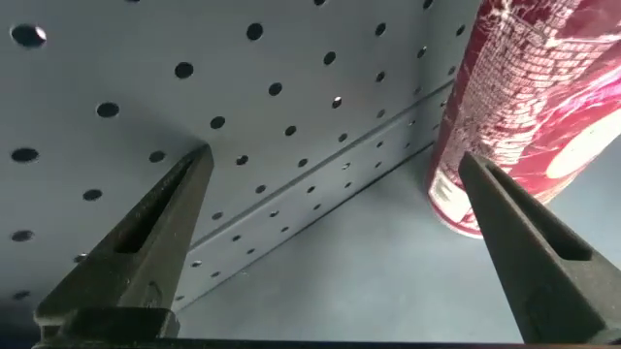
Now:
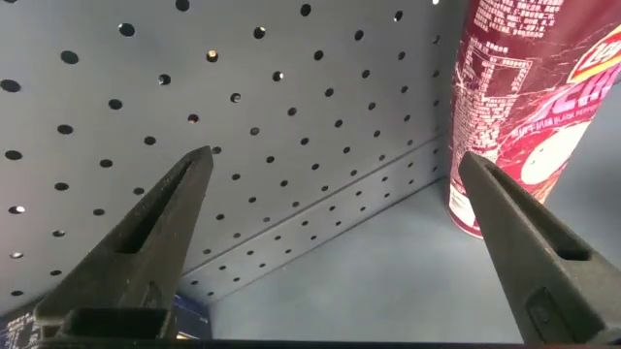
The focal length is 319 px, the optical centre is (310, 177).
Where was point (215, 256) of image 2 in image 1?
hidden
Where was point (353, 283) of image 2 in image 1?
[349, 283]
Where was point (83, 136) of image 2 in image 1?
out of view
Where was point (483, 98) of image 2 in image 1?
moved
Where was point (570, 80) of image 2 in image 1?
out of view
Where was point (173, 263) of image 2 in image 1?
on the gripper
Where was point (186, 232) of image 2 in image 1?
on the gripper
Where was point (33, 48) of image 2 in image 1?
out of view
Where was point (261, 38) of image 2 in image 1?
out of view
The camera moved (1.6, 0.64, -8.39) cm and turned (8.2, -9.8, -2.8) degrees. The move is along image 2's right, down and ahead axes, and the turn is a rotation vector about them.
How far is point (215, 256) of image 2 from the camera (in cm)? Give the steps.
Match in image 1: hidden, so can't triangulate
Depth: about 24.3 cm
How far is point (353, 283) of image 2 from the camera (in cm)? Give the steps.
Match in image 1: (349, 283)
Lens distortion: small
With the camera's turn undone = (349, 283) rotated by (-8.2, 9.8, 2.8) degrees = (404, 345)
Disparity in y = 345 - 283 = 62 px
Pixels from centre = 345 - 177 = 168 px
Depth = (focal length * move down - pixels from centre * move ahead) / disparity = (319 * 0.64 - 168 * (-8.39)) / 62 = (204.16 - (-1409.52)) / 62 = 1613.68 / 62 = 26.0 cm
